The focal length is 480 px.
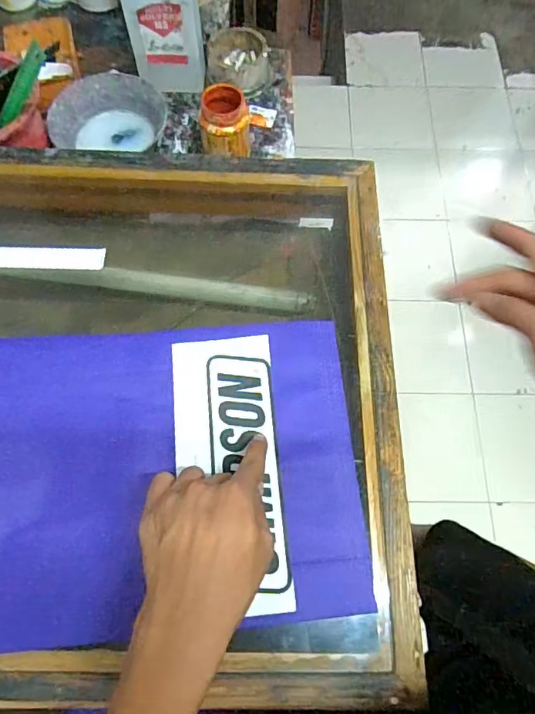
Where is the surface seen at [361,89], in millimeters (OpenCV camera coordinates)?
(344, -976, 1759)

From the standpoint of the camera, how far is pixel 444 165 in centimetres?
172.6

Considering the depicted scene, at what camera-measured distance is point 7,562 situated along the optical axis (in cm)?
37.3

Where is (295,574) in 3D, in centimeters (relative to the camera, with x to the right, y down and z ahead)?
(2.1, 16.6, 36.8)

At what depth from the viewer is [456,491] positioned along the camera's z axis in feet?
4.34

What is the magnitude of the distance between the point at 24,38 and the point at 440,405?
1.25 metres

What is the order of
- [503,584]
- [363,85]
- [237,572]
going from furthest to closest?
[363,85] > [503,584] > [237,572]

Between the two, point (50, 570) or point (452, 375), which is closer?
point (50, 570)

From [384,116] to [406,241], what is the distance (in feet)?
2.61

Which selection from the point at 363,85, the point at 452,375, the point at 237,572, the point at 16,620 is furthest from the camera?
the point at 363,85

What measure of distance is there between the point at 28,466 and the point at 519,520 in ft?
4.21

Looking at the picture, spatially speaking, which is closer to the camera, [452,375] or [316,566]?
[316,566]

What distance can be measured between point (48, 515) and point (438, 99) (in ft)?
6.39

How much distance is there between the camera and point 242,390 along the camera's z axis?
426 mm

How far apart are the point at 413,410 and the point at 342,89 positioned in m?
1.23

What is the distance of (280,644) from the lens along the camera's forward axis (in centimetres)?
35.4

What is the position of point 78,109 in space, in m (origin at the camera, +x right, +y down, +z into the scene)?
(-0.264, -0.344, 0.672)

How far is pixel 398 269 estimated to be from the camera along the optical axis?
4.153 ft

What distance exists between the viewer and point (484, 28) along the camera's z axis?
181.6 centimetres

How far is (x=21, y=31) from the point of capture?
72.4cm

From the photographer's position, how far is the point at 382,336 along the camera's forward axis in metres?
0.45

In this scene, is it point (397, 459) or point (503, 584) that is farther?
point (503, 584)

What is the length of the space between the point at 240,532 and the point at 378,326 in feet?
0.78
